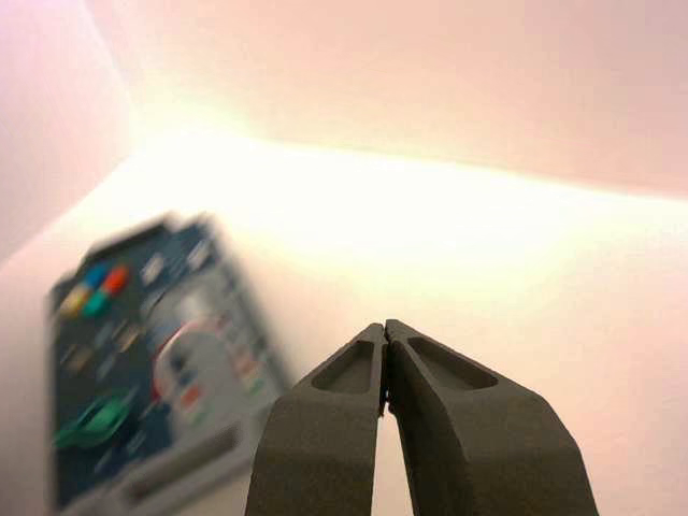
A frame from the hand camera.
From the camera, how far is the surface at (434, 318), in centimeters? It's 54.7 centimeters away.
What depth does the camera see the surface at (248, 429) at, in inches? Depth: 15.8 inches.
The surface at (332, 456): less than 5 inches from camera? Yes
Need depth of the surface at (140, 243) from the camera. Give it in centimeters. I'd say 63.9 centimeters.
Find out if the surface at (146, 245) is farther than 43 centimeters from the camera Yes
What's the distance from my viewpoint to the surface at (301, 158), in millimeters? About 873 millimeters from the camera.
